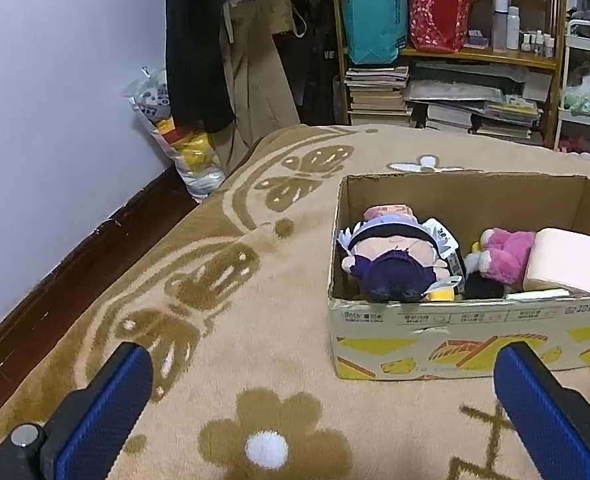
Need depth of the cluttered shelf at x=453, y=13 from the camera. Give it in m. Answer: 0.99
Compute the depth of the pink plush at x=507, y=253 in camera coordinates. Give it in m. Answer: 0.33
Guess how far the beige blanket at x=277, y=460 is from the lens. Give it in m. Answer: 0.28
